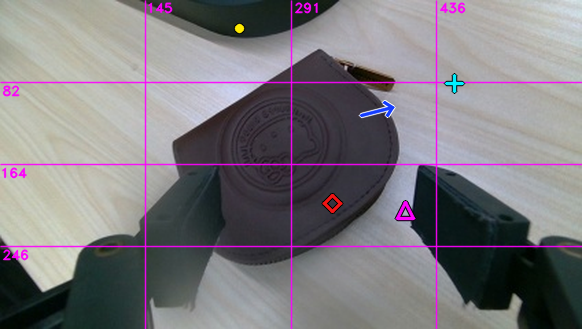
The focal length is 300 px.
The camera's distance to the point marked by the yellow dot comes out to 19.5 centimeters.
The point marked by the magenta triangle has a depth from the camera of 15.0 centimeters.
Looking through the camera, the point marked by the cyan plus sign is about 16.2 centimeters away.
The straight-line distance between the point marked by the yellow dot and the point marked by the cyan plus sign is 13.5 centimeters.
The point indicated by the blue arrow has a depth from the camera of 16.6 centimeters.
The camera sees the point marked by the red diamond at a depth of 13.3 centimeters.
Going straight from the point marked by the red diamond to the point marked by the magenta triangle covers 4.3 centimeters.
